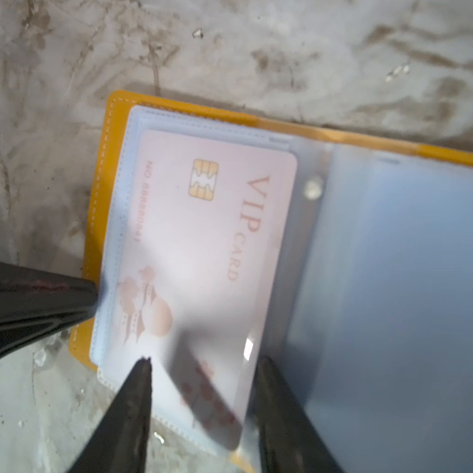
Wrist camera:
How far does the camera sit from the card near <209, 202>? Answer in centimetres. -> about 9.7 centimetres
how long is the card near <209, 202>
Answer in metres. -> about 0.088 metres
